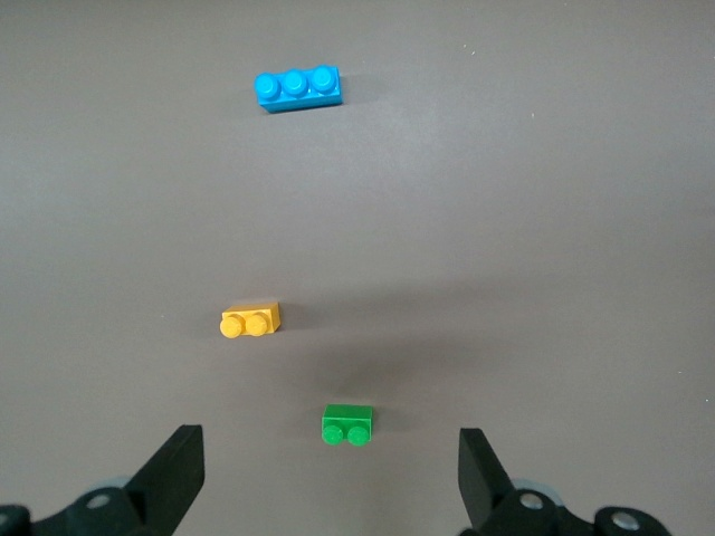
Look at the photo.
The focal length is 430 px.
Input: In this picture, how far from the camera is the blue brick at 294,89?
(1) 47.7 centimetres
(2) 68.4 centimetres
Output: (1)
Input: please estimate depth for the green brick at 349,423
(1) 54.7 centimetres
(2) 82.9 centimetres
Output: (1)
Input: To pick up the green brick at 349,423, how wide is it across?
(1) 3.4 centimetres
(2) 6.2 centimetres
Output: (2)
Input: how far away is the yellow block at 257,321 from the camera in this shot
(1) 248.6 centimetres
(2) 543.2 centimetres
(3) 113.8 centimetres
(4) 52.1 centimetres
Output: (4)
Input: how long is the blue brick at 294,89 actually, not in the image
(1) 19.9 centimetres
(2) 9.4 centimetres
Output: (2)
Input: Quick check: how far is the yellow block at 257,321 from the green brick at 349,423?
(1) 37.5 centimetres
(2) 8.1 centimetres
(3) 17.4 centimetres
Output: (3)
